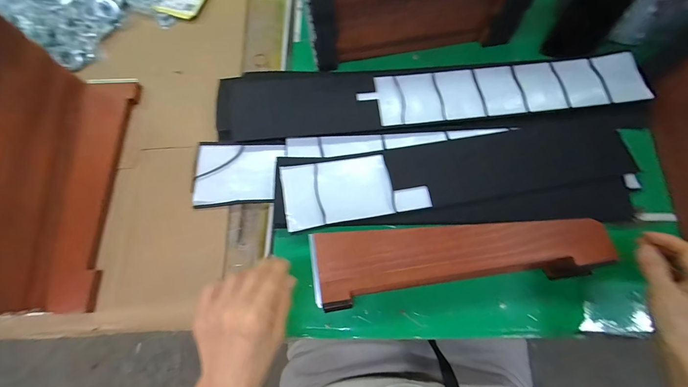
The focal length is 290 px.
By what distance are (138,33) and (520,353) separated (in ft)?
2.84

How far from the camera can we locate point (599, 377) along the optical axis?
902 mm

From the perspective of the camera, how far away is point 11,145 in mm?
346

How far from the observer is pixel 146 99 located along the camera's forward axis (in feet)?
1.58

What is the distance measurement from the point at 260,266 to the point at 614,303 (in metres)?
0.47

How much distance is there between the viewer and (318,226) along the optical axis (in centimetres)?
39.3

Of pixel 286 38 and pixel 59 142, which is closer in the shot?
pixel 59 142

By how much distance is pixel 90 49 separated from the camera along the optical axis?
19.73 inches

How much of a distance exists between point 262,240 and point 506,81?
45.1 centimetres

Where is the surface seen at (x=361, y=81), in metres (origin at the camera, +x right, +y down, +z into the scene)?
(0.027, -0.176, 0.457)

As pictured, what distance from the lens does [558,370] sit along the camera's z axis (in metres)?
0.93

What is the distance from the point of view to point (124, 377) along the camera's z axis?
97.2 centimetres

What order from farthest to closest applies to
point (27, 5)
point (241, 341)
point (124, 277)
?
point (27, 5)
point (124, 277)
point (241, 341)

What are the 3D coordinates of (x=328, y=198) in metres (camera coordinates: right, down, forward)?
(-0.021, 0.007, 0.402)

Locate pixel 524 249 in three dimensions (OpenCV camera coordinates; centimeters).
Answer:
(21.5, 6.7, 34.7)

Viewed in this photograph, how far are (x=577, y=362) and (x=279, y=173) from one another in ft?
3.69

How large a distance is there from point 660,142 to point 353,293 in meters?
0.54

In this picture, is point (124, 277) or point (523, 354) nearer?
point (124, 277)

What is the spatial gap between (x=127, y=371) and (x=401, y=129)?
47.13 inches

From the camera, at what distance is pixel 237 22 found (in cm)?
52.7

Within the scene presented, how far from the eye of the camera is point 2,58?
1.108 ft

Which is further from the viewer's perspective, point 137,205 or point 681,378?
point 137,205

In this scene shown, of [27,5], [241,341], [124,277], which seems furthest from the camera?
[27,5]
